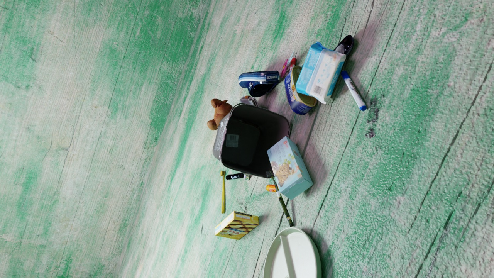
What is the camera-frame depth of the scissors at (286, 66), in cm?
115.9
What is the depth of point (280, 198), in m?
0.967
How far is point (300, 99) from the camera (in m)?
0.984
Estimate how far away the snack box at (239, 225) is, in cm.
112.0
